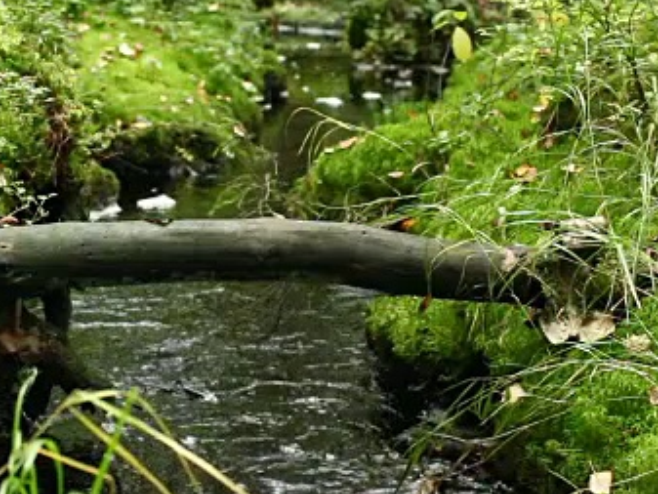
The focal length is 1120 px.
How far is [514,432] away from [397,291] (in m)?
0.75

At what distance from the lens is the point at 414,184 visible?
271 inches

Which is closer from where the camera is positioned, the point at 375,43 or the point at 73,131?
the point at 73,131

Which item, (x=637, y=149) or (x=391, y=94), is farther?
(x=391, y=94)

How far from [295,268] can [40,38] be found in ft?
11.1

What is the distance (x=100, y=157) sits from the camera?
800cm

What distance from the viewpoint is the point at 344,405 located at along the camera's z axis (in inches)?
211

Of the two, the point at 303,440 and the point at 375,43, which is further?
the point at 375,43

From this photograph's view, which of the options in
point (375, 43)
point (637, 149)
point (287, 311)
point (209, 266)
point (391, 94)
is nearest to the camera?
point (209, 266)

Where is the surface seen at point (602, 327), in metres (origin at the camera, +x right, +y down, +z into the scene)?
(1.05, 0.31, 4.44)

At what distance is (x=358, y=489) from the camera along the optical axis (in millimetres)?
4647

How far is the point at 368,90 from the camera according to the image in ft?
40.8

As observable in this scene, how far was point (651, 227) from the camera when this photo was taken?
485cm

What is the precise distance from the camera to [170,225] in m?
4.27

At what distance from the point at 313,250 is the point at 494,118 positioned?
2836 millimetres

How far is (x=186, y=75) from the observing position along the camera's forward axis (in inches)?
400

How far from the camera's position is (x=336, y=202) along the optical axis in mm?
6900

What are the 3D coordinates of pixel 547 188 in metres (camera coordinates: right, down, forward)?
(1.06, -0.29, 5.57)

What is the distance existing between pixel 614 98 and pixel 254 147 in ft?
13.0

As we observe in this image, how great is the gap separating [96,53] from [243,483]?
19.6 feet

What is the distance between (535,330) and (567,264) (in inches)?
15.1

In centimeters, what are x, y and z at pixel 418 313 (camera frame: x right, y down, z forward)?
(44, 33, 562)

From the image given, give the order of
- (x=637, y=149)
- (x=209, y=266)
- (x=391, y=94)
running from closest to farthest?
(x=209, y=266), (x=637, y=149), (x=391, y=94)
